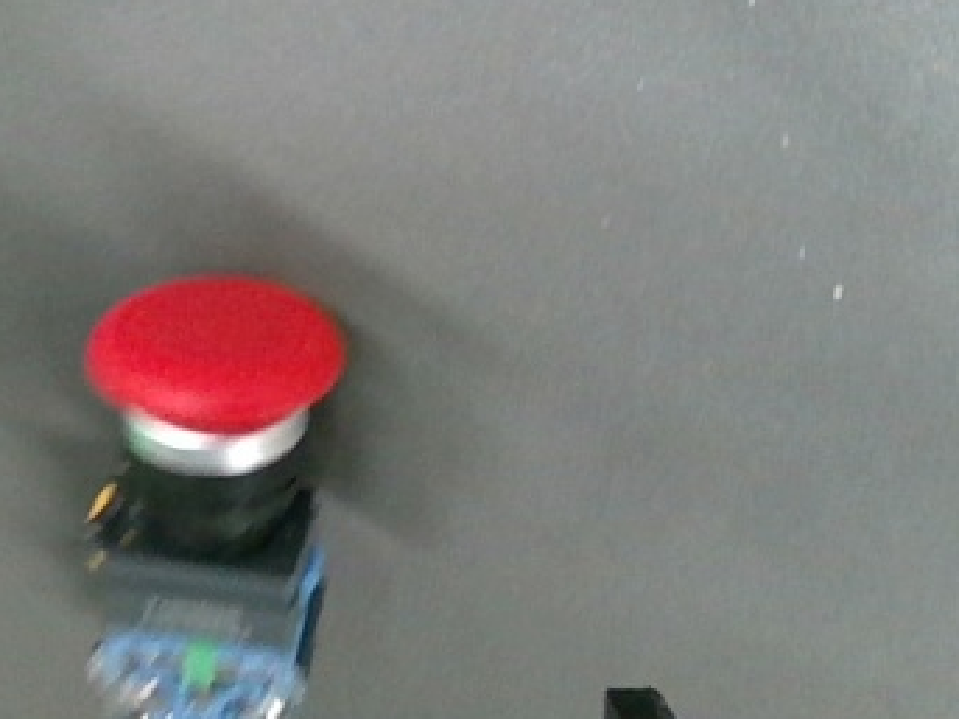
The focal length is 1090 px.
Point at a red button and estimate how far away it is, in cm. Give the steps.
Position in the image: (205, 353)
Edges: (88, 355), (342, 355)
Apparent span = 342 − 88 = 254 px
Actual span ≈ 3.9 cm
Depth = focal length × actual span ÷ apparent span = 1090 × 3.9 ÷ 254 = 16.7 cm
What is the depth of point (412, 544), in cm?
20.4
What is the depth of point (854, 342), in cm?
17.8
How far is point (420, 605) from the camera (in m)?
0.21
